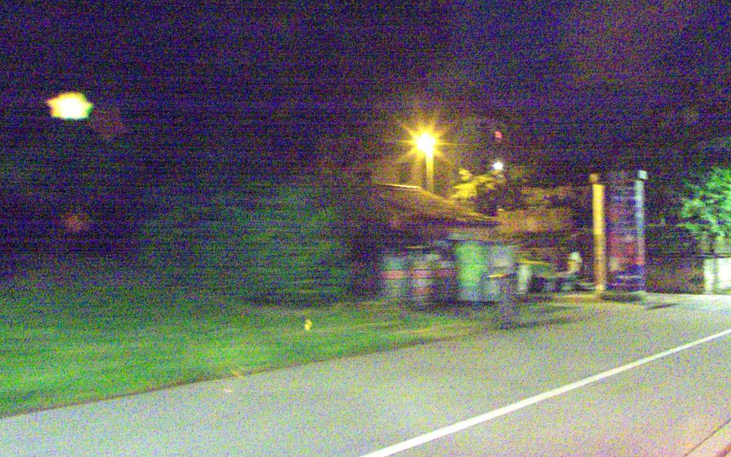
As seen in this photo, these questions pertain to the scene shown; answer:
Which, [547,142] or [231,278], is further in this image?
[547,142]

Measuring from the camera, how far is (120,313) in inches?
405

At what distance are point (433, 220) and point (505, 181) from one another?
1256 centimetres

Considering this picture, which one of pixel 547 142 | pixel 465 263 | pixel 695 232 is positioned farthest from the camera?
pixel 547 142

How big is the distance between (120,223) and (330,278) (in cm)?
660

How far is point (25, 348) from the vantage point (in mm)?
7050

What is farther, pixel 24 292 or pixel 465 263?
pixel 465 263

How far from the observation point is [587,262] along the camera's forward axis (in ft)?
71.4

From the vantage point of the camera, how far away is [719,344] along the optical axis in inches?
349

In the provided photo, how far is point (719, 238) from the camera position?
22789 millimetres

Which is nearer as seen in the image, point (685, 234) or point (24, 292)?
point (24, 292)

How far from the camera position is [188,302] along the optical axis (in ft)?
38.0

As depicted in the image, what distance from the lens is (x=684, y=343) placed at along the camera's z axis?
28.8ft

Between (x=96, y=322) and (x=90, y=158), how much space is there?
389 centimetres

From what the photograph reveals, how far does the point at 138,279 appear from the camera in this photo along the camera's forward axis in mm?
12862

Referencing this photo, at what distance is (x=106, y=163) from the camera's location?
36.4ft

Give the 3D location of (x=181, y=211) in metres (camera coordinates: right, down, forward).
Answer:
(-4.47, -0.40, 12.24)

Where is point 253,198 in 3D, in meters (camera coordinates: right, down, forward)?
(-2.66, -0.68, 12.14)

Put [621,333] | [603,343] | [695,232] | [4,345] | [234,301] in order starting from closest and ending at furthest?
[4,345] → [603,343] → [621,333] → [234,301] → [695,232]

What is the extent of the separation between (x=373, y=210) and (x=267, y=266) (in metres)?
3.95

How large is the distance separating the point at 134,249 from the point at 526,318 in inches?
411

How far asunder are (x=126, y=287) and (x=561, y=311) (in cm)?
1114

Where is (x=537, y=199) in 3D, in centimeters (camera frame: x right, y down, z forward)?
(853, -137, 2653)
